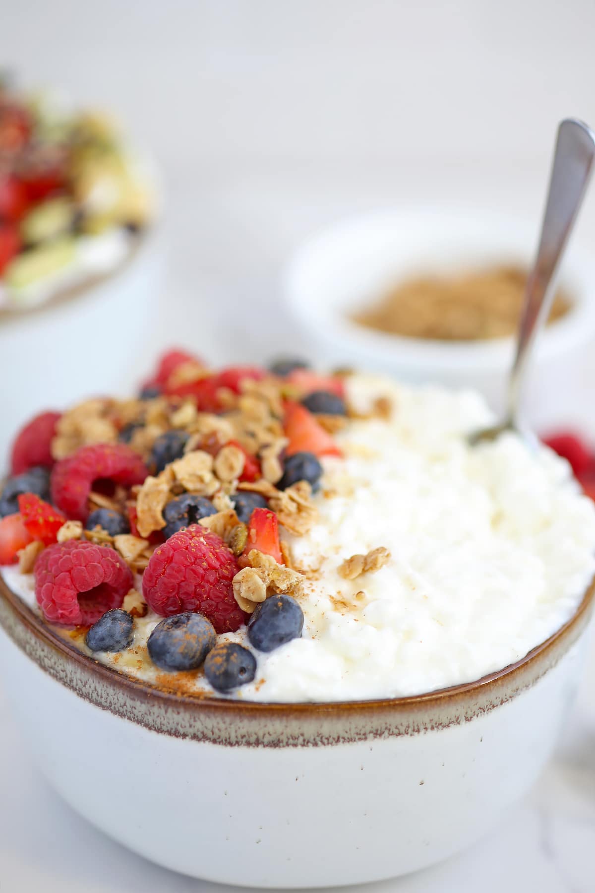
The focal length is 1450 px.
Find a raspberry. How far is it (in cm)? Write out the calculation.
Pixel: (194, 579)
Edge pixels: (159, 545), (241, 625)
Size in pixels = sqrt((241 - 159)^2 + (625 - 545)^2) = 115 px
Physical size ≈ 2.4 cm
Depth = focal length * physical size / size in pixels = 1450 * 2.4 / 115 = 30.3 cm
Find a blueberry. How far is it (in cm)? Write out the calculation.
Pixel: (181, 641)
Edge pixels: (150, 655), (213, 629)
Size in pixels = sqrt((213 - 150)^2 + (655 - 629)^2) = 68 px
Physical size ≈ 1.4 cm
Depth = focal length * physical size / size in pixels = 1450 * 1.4 / 68 = 29.9 cm
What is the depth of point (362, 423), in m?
0.37
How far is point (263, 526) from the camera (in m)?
0.32
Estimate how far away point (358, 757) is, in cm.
28.4
